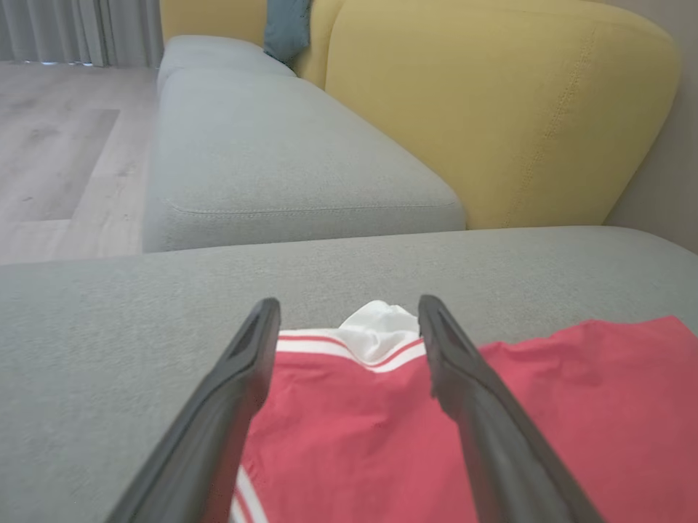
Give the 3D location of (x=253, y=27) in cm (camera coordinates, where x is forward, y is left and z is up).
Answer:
(231.4, 61.6, 150.9)

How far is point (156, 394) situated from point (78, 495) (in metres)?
0.064

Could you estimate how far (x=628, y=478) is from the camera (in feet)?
0.686

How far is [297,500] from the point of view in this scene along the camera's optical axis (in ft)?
0.556

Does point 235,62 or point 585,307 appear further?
point 235,62

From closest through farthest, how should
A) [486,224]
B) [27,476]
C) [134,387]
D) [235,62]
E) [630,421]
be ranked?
[27,476], [134,387], [630,421], [486,224], [235,62]

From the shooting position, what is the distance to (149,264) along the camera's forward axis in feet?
1.106

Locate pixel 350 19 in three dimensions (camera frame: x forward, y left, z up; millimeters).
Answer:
(1208, -6, 811)

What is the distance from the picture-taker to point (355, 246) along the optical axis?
41.8cm

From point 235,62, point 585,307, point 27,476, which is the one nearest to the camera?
point 27,476

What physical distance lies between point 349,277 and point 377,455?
0.598ft

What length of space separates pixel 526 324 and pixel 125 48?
12.160ft

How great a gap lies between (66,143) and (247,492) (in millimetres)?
1829

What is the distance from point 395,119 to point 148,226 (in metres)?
0.701

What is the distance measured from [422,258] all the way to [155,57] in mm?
3520

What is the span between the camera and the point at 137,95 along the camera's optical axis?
223.8cm

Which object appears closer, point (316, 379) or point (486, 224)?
point (316, 379)

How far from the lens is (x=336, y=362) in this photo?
0.223m

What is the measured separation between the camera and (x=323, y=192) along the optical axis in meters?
0.583

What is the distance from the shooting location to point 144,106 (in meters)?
2.061

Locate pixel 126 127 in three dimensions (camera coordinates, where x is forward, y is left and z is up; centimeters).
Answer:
(172.8, 108.4, 65.6)

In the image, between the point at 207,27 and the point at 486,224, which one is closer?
the point at 486,224

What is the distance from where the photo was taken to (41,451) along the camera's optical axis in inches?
7.11
